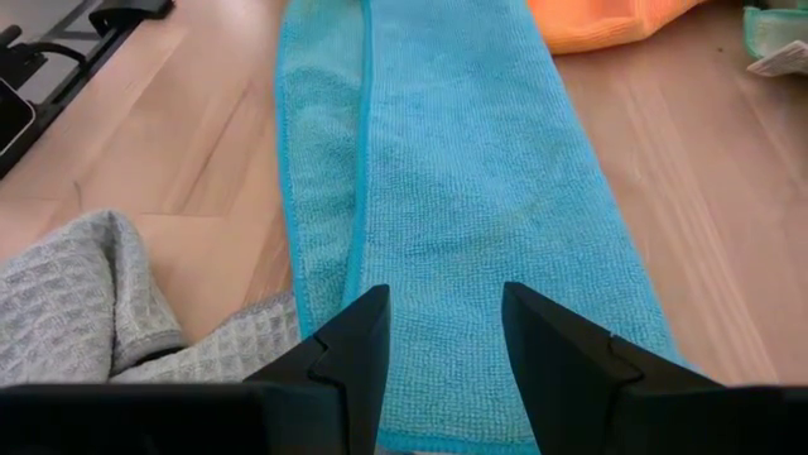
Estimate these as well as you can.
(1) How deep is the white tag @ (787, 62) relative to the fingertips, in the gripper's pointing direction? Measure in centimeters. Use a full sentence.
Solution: The fingertips would draw even with the white tag @ (787, 62) after a forward move of 15.0 centimeters.
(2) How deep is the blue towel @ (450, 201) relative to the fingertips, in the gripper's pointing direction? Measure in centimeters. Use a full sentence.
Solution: The fingertips would draw even with the blue towel @ (450, 201) after a forward move of 9.7 centimeters.
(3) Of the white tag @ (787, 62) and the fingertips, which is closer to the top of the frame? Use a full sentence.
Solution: The white tag @ (787, 62) is nearer the top of the frame than the fingertips.
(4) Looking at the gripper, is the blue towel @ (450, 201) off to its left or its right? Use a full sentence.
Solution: To grasp the blue towel @ (450, 201), the jaws have to slide right.
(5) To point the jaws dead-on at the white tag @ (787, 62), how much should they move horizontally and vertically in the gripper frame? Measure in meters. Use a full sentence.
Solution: In the gripper's frame, pointing the fingers straight at the white tag @ (787, 62) calls for a shift of 0.202 meters right and 0.063 meters up.
